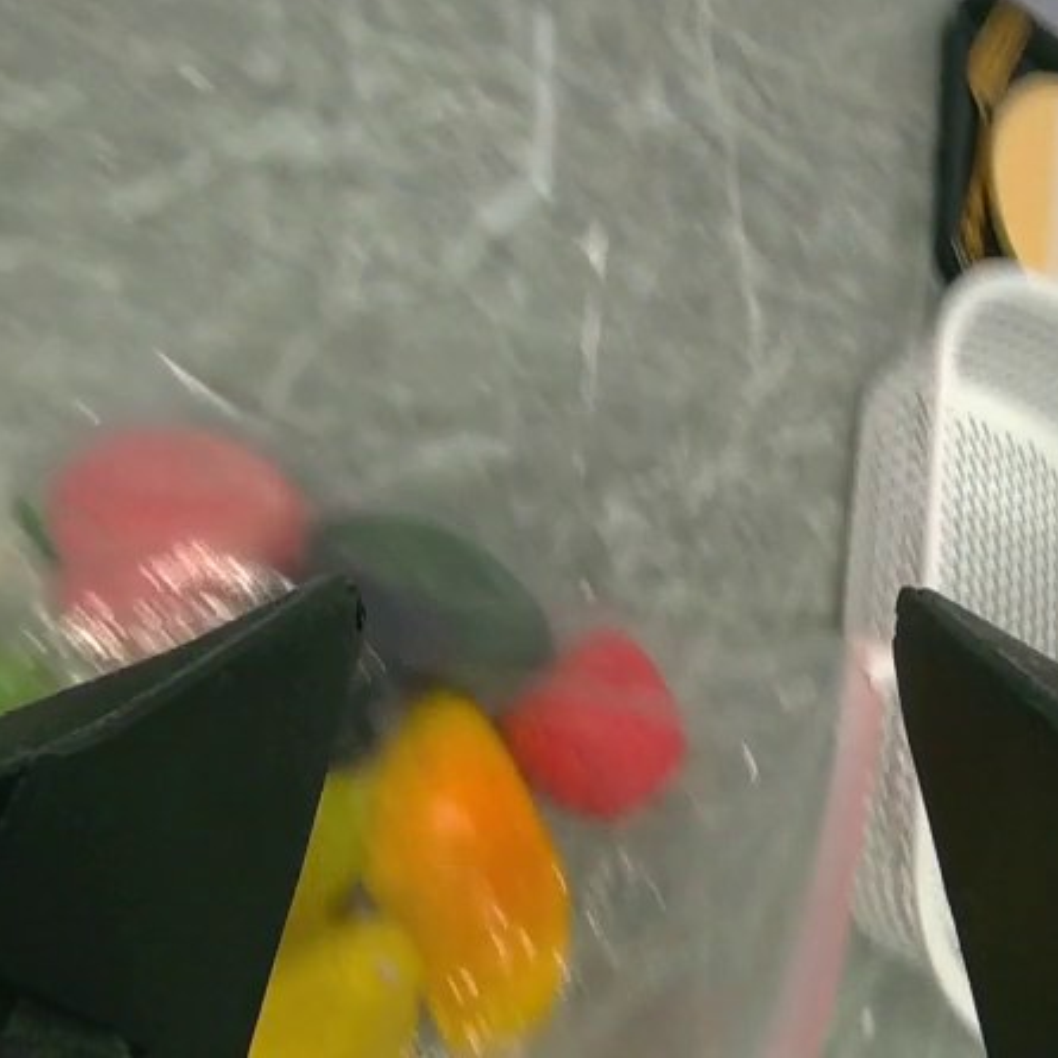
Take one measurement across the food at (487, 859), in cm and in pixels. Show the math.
Actual span ≈ 5.8 cm
Endpoints: (386, 910), (546, 831)
Span in the image = √((546 − 386)² + (910 − 831)²) = 178 px
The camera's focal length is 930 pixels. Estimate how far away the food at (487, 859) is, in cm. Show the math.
Depth = focal length × actual span ÷ span in the image = 930 × 5.8 ÷ 178 = 30.3 cm
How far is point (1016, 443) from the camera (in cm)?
56.5
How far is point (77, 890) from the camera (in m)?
0.080
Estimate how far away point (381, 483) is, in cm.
36.6
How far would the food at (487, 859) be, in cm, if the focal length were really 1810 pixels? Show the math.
Depth = focal length × actual span ÷ span in the image = 1810 × 5.8 ÷ 178 = 59.0 cm
